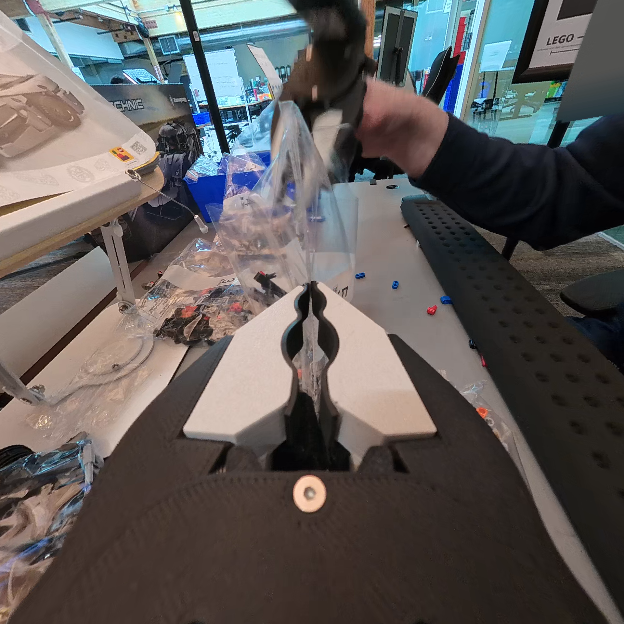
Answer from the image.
Q1. is the spot at (411, 393) nearer to camera compared to the spot at (247, 86)
Answer yes or no.
A1. Yes

Q2. Where along the depth axis is the spot at (114, 335), counting from the camera (meters)?
A2. 0.338 m

Q3. Range to the spot at (562, 169) (meters)?
A3. 0.324 m

Q4. How far is the spot at (534, 567) from me, looking through this camera (meters)?
A4. 0.043 m

Q5. So how much further back is the spot at (493, 376) than the spot at (394, 378), then (meters)?
A5. 0.170 m

